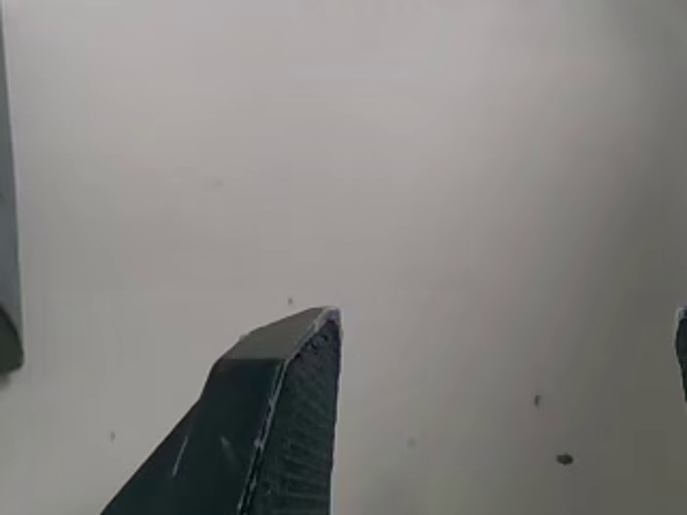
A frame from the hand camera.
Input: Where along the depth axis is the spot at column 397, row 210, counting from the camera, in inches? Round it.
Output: 8 in, roughly.
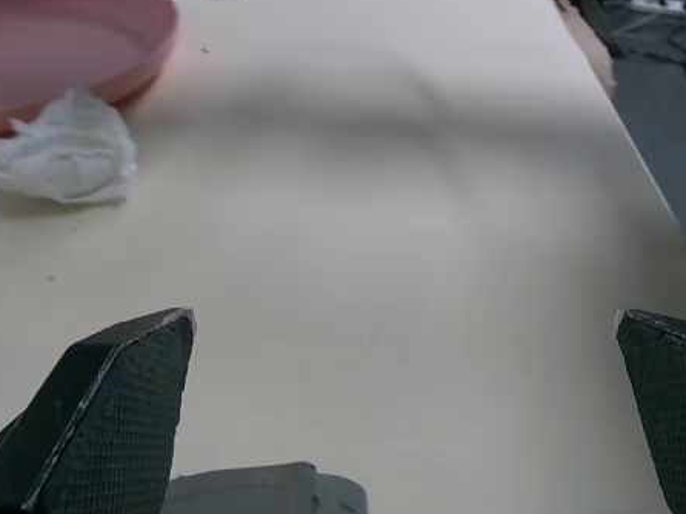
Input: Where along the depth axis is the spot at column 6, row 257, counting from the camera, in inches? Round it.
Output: 11 in, roughly.
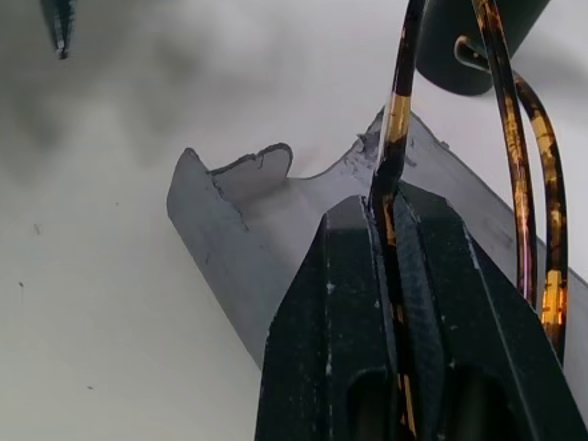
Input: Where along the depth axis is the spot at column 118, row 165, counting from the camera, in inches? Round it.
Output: 9 in, roughly.
